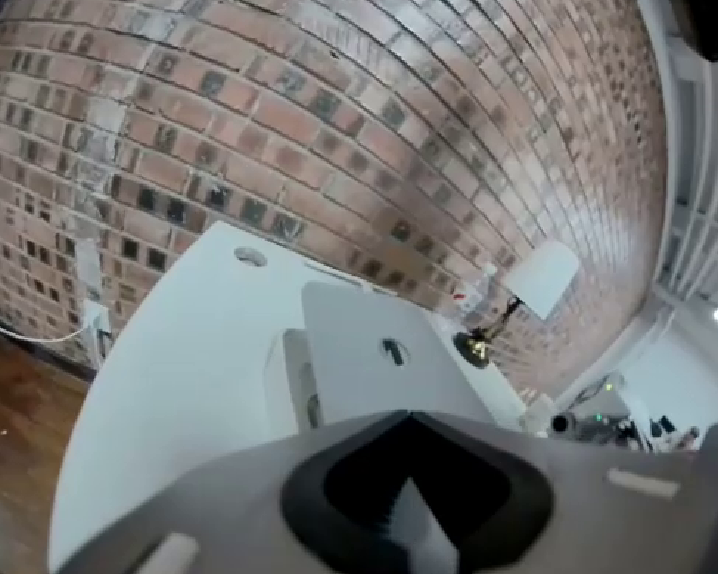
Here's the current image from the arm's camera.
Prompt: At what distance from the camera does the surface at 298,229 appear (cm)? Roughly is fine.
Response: 45 cm

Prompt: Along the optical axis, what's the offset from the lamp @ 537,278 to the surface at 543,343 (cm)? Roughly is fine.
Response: 60 cm

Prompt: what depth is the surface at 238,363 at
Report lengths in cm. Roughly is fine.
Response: 20 cm

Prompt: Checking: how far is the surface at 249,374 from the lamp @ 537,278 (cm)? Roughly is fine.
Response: 56 cm

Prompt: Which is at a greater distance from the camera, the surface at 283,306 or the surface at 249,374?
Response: The surface at 283,306

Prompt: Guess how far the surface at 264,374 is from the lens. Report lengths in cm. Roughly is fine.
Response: 21 cm

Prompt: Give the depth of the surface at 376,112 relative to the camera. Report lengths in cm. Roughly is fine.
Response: 36 cm

